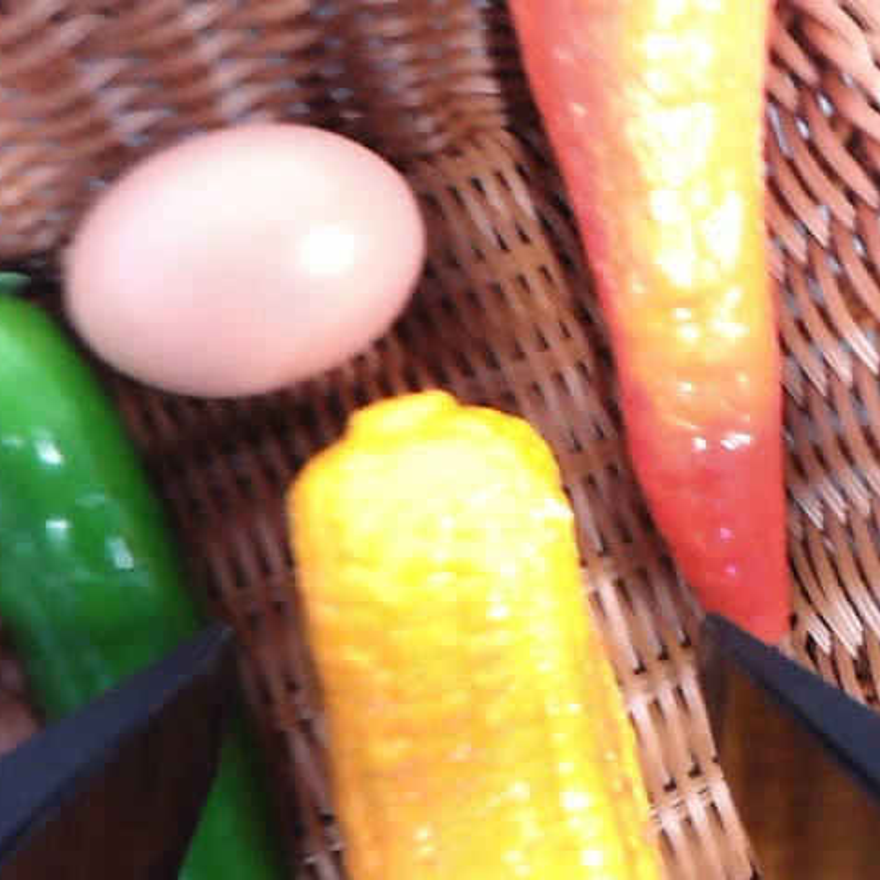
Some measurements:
(1) In standard pixel coordinates, does the carrot have a smaller x-coordinate than the egg at x=246, y=257?
Solution: no
(2) In the camera's image, would moving the corn straight to the right head it toward the egg at x=246, y=257?
Solution: no
(3) If something is placed just left of the carrot in the picture, is it on the side of the carrot that faces the green pepper at x=26, y=477?
Solution: yes
(4) From the camera's viewpoint, would 'go left of the corn' be a good hint for finding the green pepper at x=26, y=477?
Solution: yes
(5) If you index the photo as a matrix with rows counted from the top, does the carrot sit in a later row than the green pepper at x=26, y=477?
Solution: no
